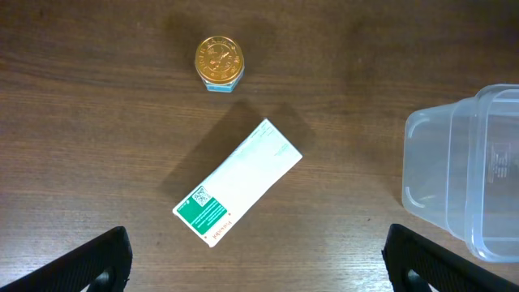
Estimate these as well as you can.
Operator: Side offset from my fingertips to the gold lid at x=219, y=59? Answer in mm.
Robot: left by 34 millimetres
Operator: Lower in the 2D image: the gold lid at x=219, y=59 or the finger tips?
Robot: the finger tips
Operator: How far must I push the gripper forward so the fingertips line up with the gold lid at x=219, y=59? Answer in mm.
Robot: 156 millimetres
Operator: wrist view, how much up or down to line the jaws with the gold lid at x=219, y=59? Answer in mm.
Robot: up by 41 millimetres
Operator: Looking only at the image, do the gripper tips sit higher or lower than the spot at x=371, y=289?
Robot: higher
